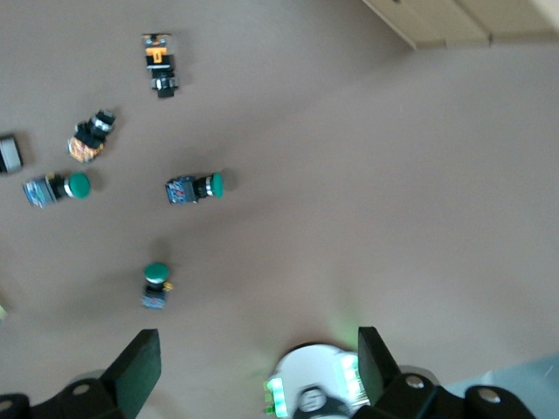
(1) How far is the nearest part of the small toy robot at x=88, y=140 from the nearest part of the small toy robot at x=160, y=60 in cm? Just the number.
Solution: 7
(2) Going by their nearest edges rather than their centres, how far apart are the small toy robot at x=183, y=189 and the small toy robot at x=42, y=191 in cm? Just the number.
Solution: 11
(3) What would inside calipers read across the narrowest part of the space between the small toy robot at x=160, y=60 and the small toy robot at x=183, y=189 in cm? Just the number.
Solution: 11
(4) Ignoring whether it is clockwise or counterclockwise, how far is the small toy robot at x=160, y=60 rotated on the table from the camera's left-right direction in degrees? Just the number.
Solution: 87
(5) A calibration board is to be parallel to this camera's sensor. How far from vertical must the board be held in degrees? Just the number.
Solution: 65
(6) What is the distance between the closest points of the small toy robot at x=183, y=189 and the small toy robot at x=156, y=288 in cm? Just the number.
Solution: 13
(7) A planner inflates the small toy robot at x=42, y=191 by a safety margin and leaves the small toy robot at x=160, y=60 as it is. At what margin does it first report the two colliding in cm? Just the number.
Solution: 16
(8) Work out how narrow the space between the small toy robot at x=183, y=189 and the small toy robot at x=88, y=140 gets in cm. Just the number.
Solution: 10
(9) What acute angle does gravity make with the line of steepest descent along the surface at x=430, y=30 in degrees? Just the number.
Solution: 0
